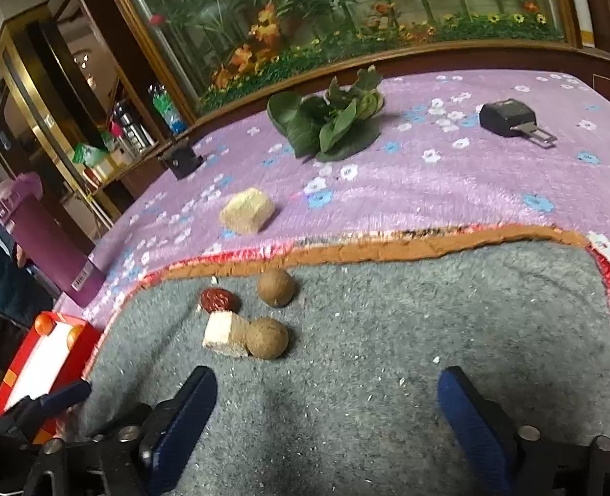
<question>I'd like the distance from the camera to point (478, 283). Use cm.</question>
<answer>13.5</answer>
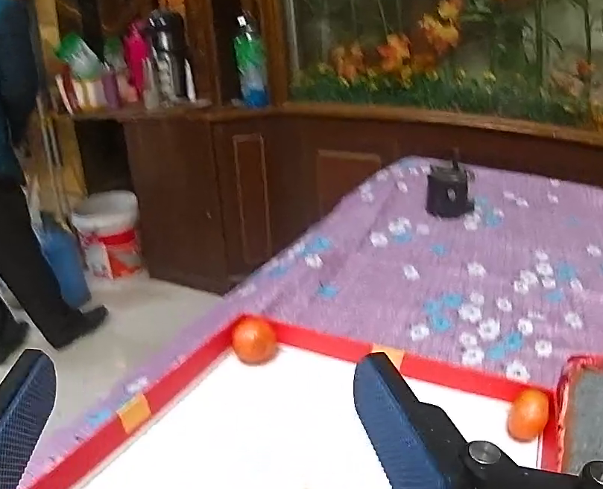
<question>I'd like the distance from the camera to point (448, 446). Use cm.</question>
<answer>8.3</answer>
